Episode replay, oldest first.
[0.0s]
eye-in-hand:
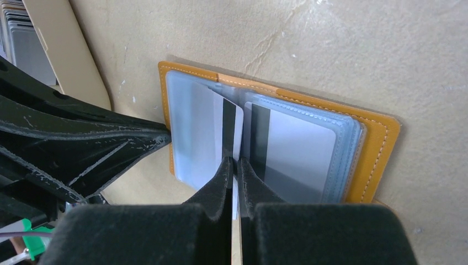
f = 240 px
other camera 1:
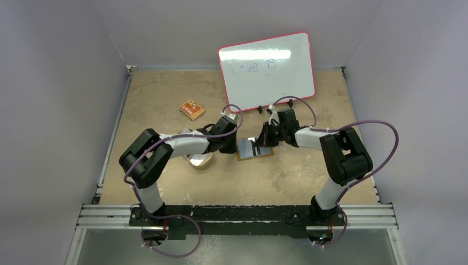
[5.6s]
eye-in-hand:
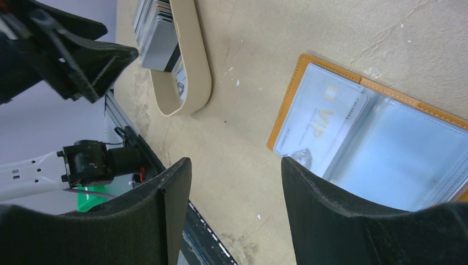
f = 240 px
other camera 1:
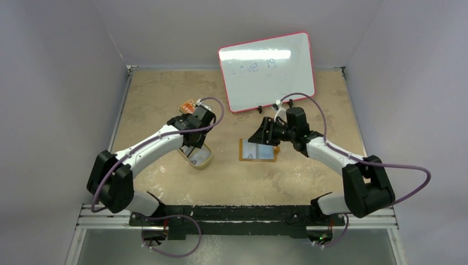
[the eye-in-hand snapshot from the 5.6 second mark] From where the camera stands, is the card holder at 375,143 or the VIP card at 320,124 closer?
the card holder

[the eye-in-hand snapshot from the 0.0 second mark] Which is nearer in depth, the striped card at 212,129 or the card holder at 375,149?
the card holder

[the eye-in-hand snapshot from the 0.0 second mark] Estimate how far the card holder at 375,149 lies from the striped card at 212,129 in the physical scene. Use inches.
3.8 inches

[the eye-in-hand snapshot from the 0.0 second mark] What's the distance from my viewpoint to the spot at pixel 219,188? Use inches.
3.6 inches

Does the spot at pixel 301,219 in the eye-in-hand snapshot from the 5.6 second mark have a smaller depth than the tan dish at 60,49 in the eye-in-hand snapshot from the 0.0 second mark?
yes

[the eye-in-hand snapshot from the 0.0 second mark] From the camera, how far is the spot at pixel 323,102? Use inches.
4.5 inches

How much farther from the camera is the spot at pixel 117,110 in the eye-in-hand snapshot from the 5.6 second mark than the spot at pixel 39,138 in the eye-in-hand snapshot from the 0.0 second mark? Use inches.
20.3 inches

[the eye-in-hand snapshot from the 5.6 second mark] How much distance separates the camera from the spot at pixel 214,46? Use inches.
12.4 inches

